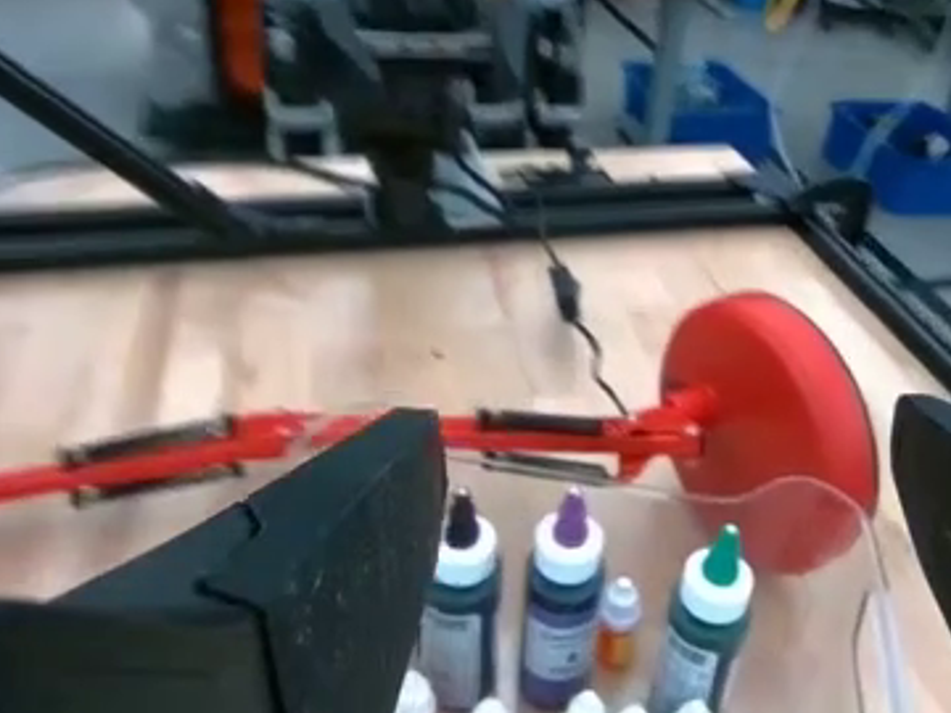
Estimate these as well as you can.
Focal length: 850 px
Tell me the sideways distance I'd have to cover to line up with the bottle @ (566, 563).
2.0 centimetres to the left
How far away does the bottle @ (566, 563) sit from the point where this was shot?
34.9 centimetres
